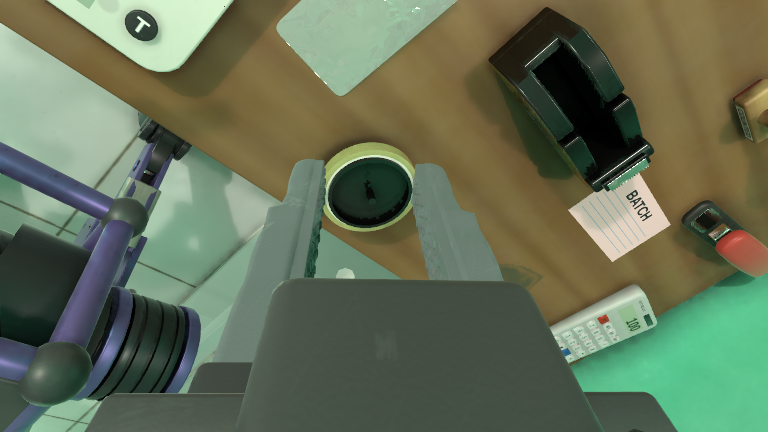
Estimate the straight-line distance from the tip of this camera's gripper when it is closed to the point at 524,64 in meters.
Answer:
0.193

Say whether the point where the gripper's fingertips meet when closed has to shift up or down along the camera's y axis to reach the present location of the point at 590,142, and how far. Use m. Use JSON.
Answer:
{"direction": "up", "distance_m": 0.050}

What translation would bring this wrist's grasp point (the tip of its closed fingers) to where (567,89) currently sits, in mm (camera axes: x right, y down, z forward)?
(155, -90, 182)

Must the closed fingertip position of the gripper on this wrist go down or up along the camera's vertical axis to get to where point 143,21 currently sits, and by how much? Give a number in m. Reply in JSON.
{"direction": "up", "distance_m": 0.103}

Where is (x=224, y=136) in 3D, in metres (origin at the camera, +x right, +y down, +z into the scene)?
(-0.125, -0.062, 0.336)

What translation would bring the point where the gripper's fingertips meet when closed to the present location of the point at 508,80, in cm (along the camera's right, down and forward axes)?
(9.4, -8.3, 13.8)

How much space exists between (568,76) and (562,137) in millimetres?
64

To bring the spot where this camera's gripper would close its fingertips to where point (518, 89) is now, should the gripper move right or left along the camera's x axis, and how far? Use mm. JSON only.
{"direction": "right", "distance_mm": 98}

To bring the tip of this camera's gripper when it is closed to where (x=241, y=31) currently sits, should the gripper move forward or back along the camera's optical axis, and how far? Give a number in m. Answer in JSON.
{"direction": "forward", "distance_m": 0.123}

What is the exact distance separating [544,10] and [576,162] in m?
0.115

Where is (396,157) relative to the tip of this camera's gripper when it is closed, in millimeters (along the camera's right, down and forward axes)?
(16, -33, 177)

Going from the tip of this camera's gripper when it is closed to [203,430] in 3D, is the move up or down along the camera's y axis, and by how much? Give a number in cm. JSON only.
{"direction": "down", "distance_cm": 4.2}

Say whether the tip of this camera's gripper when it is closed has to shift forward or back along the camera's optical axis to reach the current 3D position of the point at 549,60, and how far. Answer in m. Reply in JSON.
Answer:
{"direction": "forward", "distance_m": 0.163}

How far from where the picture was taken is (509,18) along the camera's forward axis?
317 millimetres

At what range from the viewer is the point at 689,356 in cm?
59.0

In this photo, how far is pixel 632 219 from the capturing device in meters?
0.484

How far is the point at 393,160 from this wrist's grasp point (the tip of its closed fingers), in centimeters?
18.2

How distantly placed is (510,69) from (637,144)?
13.1 cm

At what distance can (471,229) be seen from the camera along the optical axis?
0.124m

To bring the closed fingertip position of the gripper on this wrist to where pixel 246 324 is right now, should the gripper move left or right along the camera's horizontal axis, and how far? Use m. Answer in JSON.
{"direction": "left", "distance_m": 0.022}
